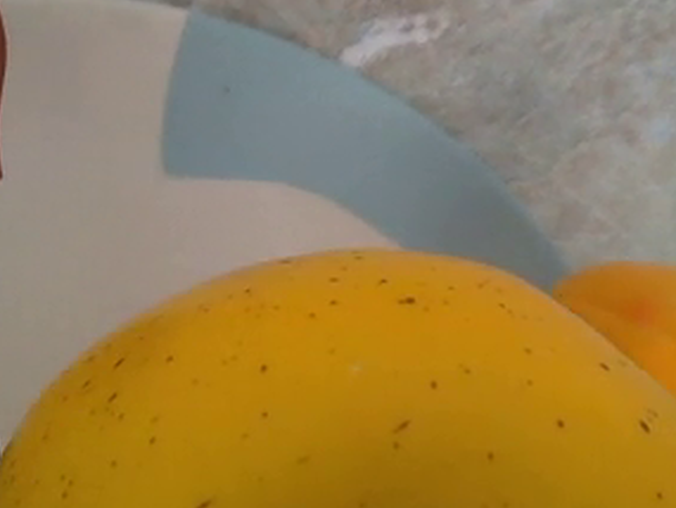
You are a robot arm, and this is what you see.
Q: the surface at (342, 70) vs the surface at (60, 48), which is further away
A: Looks like the surface at (342, 70).
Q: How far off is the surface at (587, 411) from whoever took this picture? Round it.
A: 3 inches from the camera.
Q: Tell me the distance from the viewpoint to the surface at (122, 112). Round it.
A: Around 7 inches.
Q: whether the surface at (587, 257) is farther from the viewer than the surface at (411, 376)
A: yes
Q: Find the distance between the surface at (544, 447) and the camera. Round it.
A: The depth is 3 inches.
